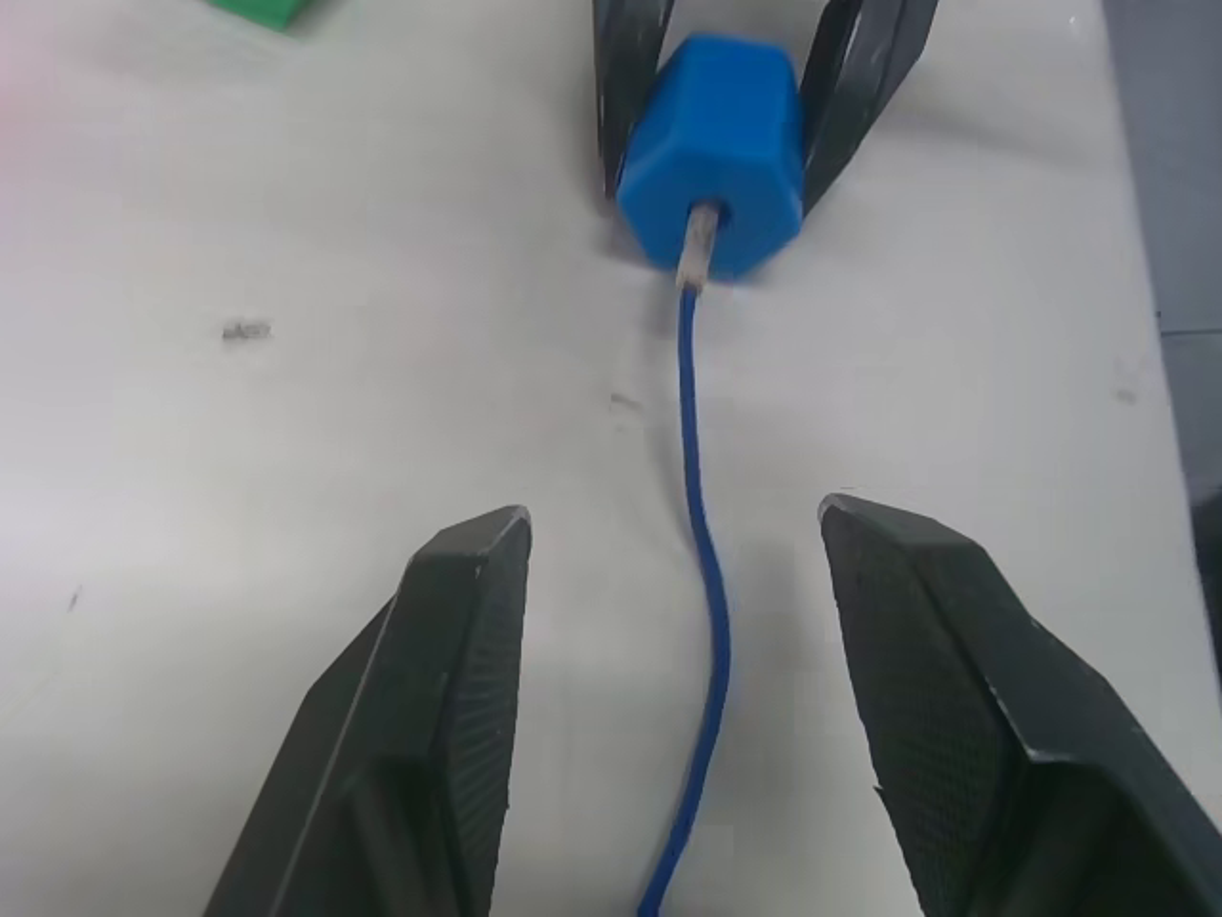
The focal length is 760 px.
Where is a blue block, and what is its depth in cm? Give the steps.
Location: (718, 132)
Opposite edges: (631, 141), (800, 171)
Size in pixels = √((800 - 631)² + (171 - 141)²) = 172 px
Actual size ≈ 2.9 cm
Depth = focal length · actual size / size in pixels = 760 · 2.9 / 172 = 12.8 cm
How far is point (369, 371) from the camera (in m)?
0.128
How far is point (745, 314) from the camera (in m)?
0.142
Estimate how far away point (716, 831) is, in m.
0.098
